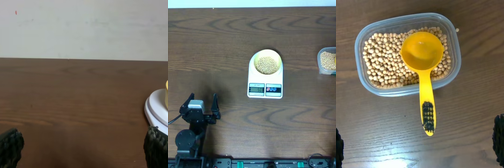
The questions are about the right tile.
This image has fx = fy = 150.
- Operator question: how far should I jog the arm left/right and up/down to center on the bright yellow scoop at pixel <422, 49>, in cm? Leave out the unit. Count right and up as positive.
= (1.6, 1.9)
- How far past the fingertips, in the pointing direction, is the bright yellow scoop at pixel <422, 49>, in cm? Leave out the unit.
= 17.8
